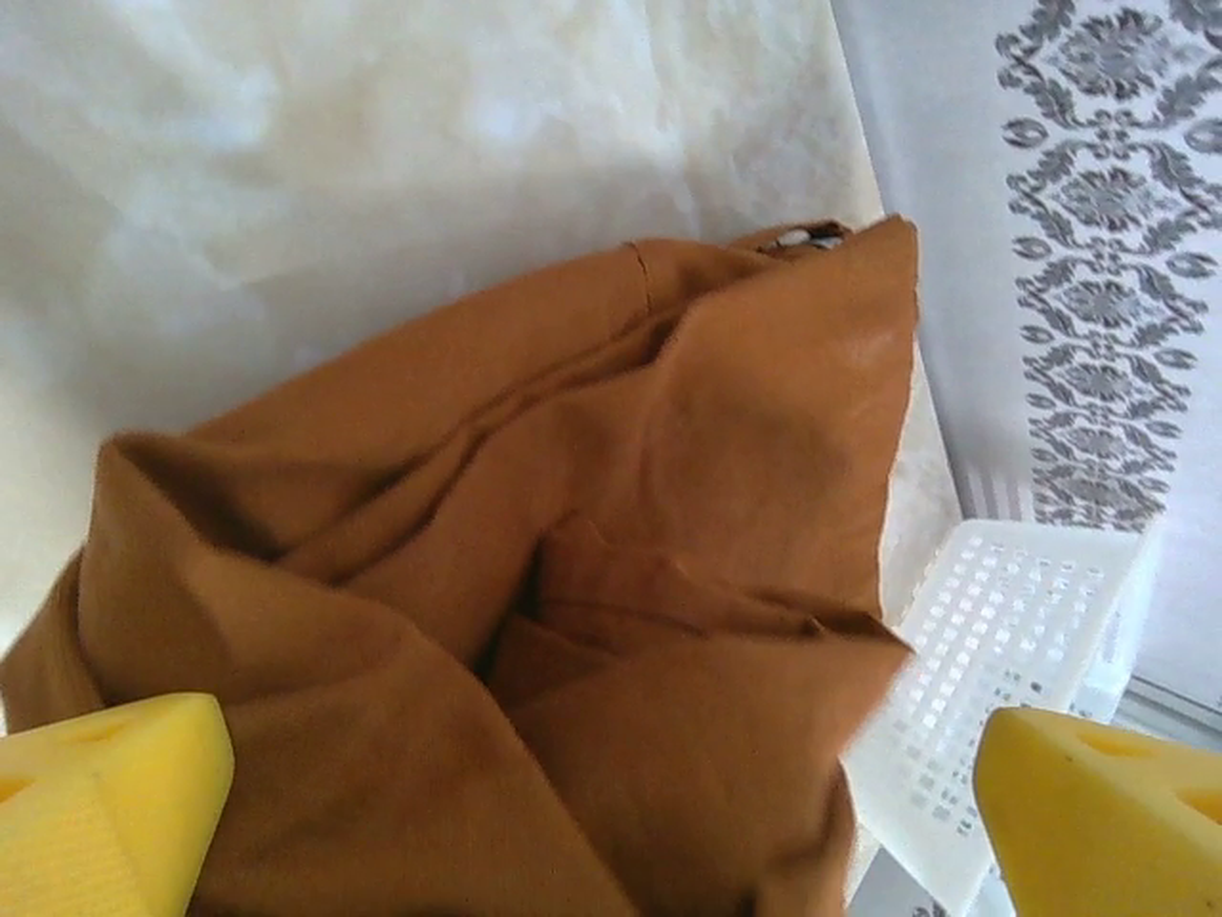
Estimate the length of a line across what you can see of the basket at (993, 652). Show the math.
Actual span ≈ 21.7 cm
Edges: (911, 874), (1072, 527)
Apparent span = √((1072 − 911)² + (874 − 527)²) = 383 px
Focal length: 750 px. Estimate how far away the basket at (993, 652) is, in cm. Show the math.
Distance = focal length × actual span ÷ apparent span = 750 × 21.7 ÷ 383 = 42.5 cm
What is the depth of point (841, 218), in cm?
28.1
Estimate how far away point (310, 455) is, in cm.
12.2
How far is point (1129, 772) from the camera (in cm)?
7.2
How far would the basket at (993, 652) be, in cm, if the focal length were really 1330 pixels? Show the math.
Distance = focal length × actual span ÷ apparent span = 1330 × 21.7 ÷ 383 = 75.4 cm
